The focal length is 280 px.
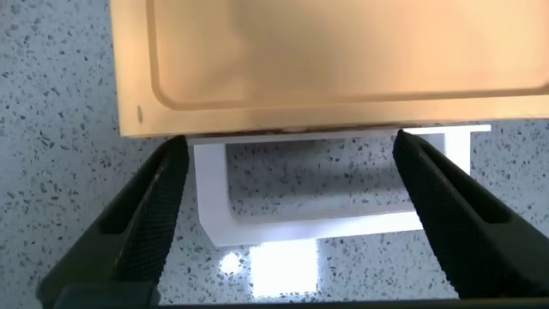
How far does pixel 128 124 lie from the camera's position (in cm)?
9.8

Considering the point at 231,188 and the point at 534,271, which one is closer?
the point at 534,271

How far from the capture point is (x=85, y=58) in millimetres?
168

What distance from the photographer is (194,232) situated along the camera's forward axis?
0.180 m

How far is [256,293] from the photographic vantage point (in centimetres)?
18.5

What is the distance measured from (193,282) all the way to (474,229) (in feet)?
0.536

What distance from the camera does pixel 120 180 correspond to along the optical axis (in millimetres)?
174

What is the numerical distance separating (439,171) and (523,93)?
62mm

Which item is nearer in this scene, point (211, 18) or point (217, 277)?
point (211, 18)

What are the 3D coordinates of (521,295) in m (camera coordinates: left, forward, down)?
(-0.056, 0.061, 0.031)

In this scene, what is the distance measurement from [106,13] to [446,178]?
19.9 centimetres

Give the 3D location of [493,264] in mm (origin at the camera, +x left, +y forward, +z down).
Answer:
(-55, 67, 27)

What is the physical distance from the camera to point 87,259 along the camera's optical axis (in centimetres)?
6.4

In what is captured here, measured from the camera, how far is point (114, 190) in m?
0.174

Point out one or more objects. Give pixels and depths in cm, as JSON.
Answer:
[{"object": "handle", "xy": [299, 225], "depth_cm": 14.2}]

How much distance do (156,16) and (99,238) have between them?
3.14 inches

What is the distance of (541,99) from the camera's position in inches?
4.38

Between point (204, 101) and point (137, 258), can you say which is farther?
point (204, 101)
